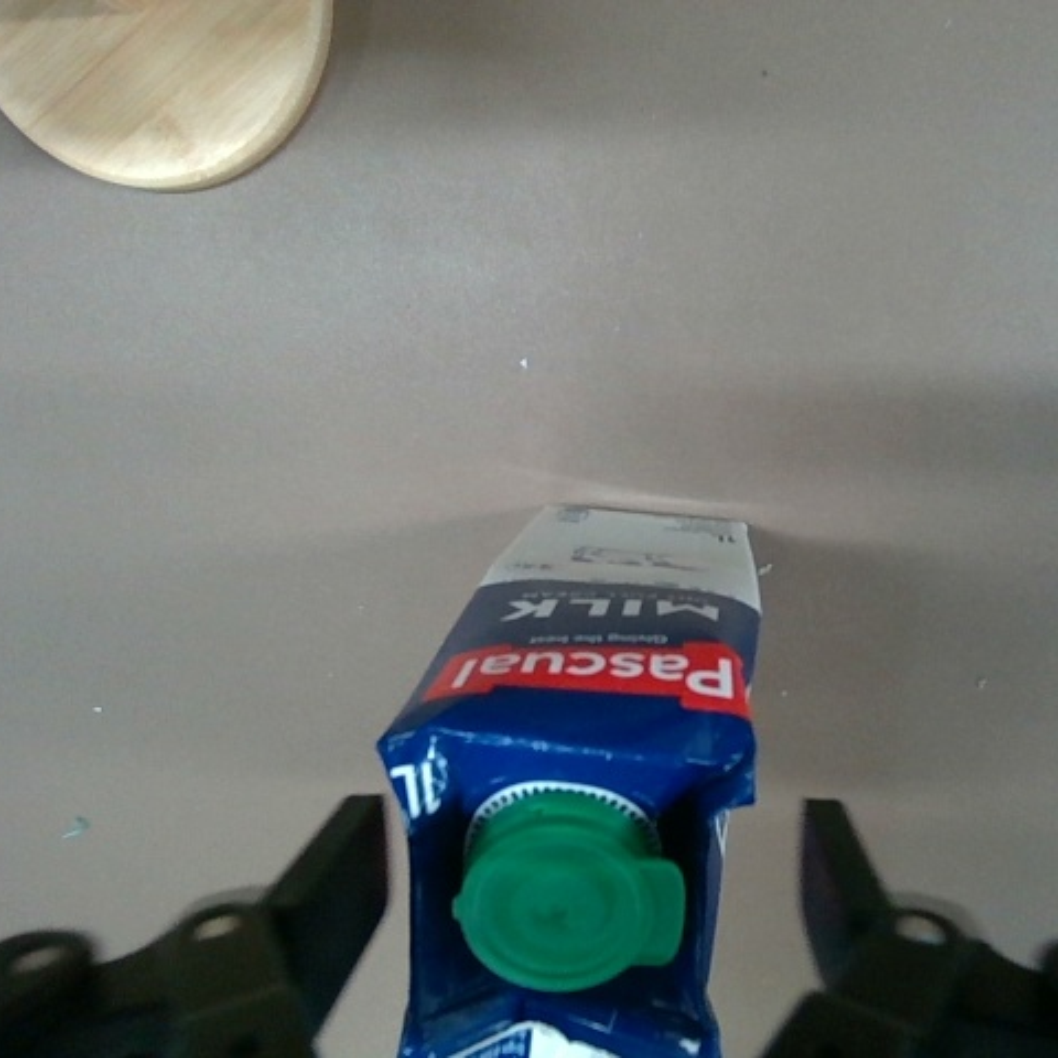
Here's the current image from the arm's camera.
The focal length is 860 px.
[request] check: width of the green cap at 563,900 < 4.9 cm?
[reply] yes
